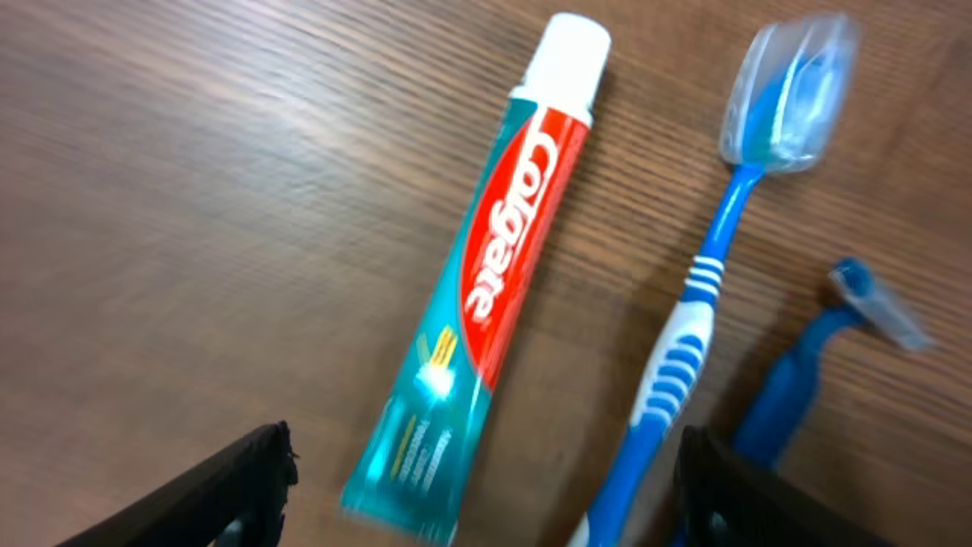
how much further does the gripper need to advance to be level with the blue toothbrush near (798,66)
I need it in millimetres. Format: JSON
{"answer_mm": 55}
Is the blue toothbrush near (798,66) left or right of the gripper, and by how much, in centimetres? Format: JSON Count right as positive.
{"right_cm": 7.4}
